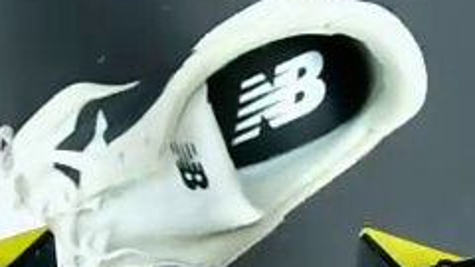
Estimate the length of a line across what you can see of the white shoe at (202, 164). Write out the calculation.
True size ≈ 7.6 cm
Opposite edges: (166, 84), (243, 253)
Size in pixels = √((243 - 166)² + (253 - 84)²) = 186 px
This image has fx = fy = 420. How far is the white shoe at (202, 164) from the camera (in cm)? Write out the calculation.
Depth = focal length × true size / size in pixels = 420 × 7.6 / 186 = 17.2 cm
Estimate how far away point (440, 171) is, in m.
0.267
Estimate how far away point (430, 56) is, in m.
0.256
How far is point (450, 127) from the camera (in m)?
0.263
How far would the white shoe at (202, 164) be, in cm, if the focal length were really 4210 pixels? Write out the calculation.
Depth = focal length × true size / size in pixels = 4210 × 7.6 / 186 = 172.0 cm
